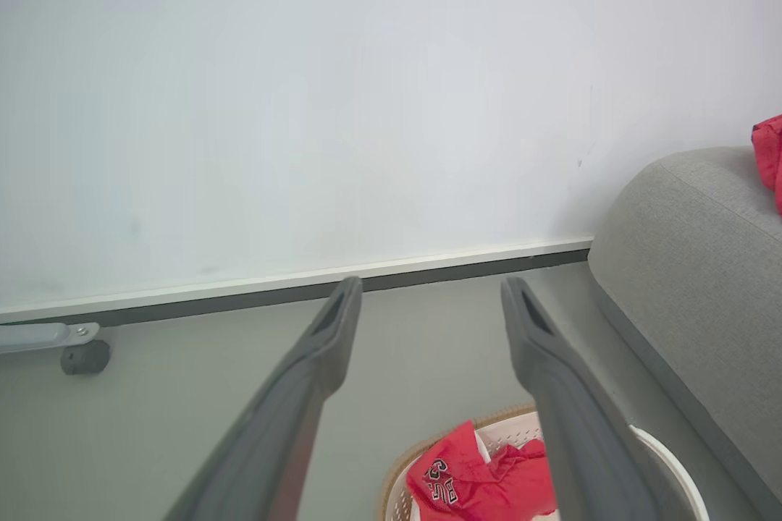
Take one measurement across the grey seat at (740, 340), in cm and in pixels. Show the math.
True size ≈ 47.5 cm
Edge pixels: (740, 147), (740, 483)
Size in pixels = 483 − 147 = 336 px
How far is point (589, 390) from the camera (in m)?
0.07
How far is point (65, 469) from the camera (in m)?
0.44
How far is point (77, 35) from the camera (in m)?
0.37
